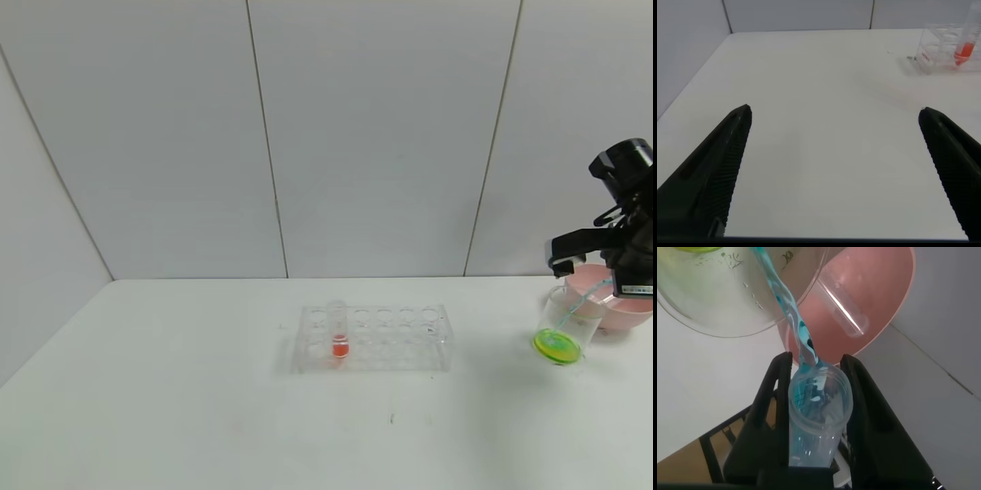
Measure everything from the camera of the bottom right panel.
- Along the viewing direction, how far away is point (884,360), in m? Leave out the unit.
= 0.472
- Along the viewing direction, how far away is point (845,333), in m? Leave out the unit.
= 0.284
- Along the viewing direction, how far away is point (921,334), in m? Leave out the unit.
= 0.376
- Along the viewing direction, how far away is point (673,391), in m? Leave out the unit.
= 0.251
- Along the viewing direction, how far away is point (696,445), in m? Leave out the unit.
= 1.061
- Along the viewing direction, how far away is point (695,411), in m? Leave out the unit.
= 0.302
